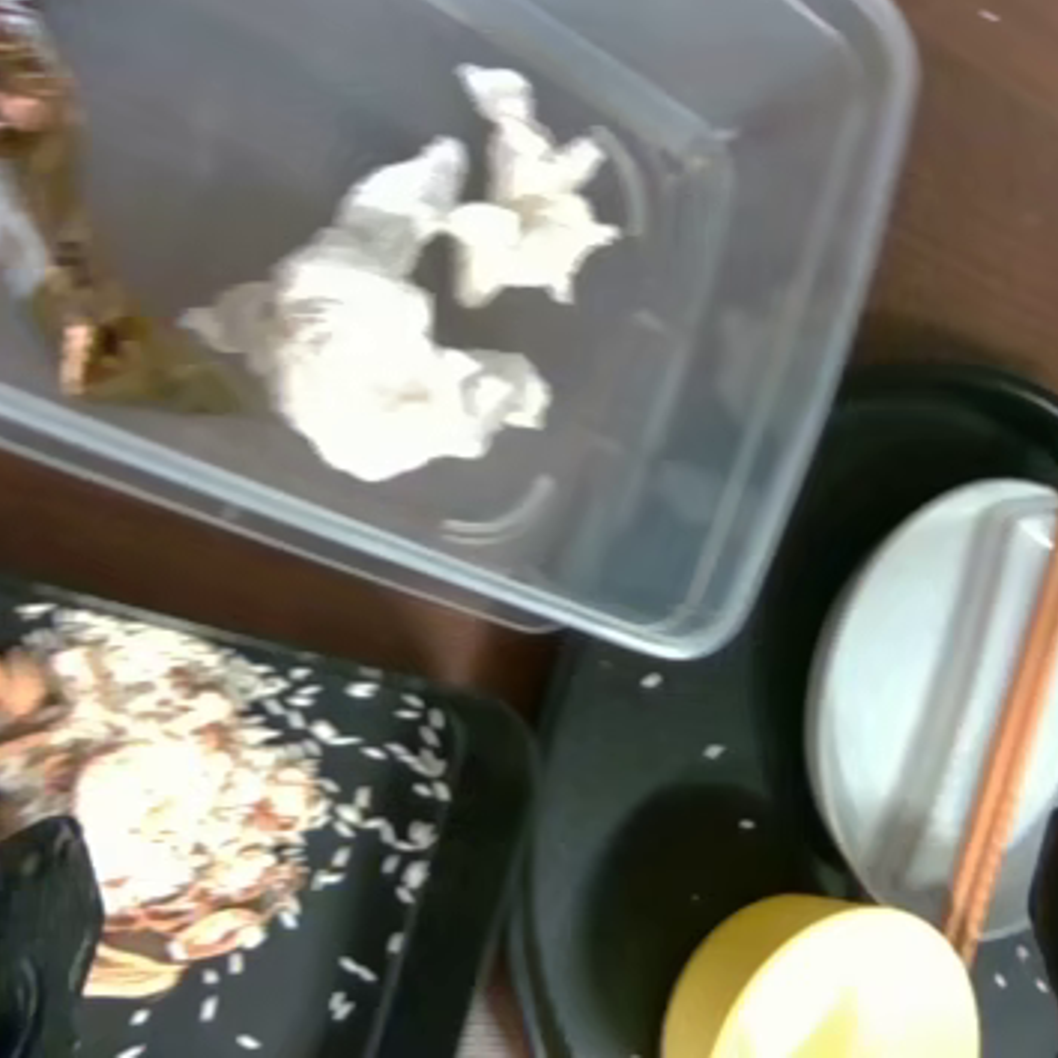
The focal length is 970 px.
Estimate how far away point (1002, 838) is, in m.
0.39
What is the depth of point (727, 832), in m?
0.36
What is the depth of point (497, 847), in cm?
30.6
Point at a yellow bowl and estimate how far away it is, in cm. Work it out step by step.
Location: (820, 978)
Endpoints: (682, 975), (966, 975)
Apparent size = 966 − 682 = 284 px
Real size ≈ 10.5 cm
Depth = focal length × real size / apparent size = 970 × 10.5 / 284 = 35.9 cm
